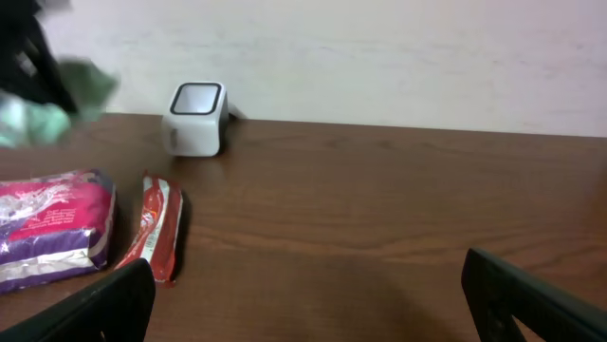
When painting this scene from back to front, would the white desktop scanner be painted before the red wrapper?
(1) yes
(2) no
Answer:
(1)
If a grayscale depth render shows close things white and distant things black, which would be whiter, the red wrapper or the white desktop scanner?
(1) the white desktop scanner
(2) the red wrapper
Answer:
(2)
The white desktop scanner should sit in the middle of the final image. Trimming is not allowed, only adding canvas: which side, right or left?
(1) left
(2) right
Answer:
(1)
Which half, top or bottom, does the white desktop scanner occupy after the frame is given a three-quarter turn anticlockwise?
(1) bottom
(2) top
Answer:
(2)
